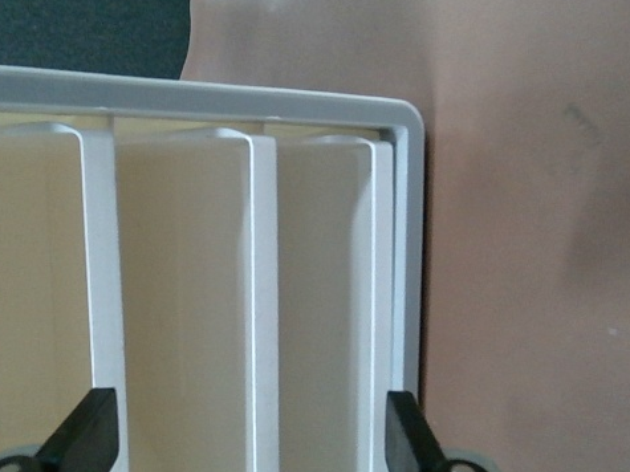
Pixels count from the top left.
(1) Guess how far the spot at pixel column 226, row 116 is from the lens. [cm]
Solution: 20.3 cm.
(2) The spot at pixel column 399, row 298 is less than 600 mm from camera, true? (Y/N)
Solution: Y
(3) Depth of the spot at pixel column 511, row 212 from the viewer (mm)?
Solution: 222 mm, roughly.
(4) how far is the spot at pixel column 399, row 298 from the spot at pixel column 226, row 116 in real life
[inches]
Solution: Roughly 5.0 in in a straight line.
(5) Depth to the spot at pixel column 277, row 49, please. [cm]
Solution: Its depth is about 39.6 cm.
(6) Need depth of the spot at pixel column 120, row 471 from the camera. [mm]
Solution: 193 mm or so.
